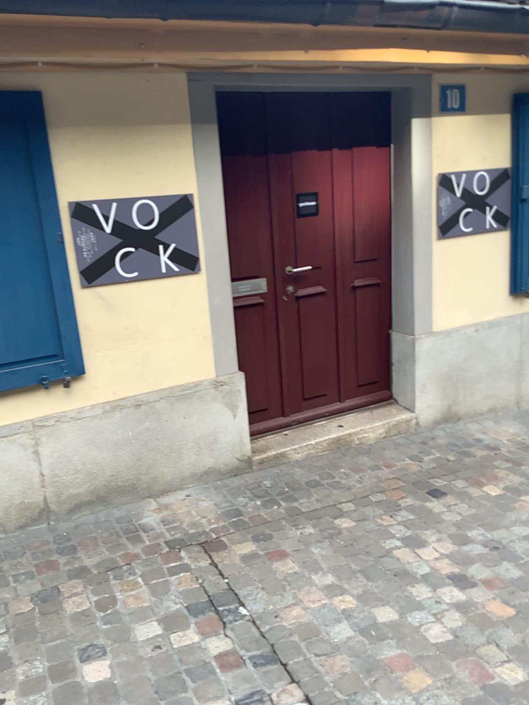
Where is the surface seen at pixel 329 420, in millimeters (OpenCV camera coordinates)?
(413, 428, 4069)

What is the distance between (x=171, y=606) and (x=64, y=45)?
217 cm

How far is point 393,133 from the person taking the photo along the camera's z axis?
380cm

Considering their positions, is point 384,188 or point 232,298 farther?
point 384,188

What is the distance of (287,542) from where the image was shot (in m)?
2.88

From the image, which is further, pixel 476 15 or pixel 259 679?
pixel 476 15

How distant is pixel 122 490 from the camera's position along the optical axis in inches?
129

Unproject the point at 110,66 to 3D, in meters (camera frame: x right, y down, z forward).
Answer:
(-0.64, -1.18, 2.67)

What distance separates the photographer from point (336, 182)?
3831 millimetres

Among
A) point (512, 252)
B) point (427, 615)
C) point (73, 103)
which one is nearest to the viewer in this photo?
point (427, 615)

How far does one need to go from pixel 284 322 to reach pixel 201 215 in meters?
0.91

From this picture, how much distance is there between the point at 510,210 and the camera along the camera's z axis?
166 inches

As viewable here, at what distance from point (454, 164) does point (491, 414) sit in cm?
170

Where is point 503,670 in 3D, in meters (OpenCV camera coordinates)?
(0.77, 1.02, 2.07)

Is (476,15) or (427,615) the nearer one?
(427,615)

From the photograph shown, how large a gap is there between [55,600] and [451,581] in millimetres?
1558

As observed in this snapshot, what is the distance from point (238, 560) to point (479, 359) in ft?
7.92

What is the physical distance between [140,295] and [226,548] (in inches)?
49.5

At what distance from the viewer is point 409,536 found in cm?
291

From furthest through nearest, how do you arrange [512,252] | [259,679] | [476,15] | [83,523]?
[512,252], [476,15], [83,523], [259,679]

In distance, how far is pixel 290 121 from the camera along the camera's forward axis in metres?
3.61

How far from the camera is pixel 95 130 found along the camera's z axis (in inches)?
114

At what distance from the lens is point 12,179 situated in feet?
8.96
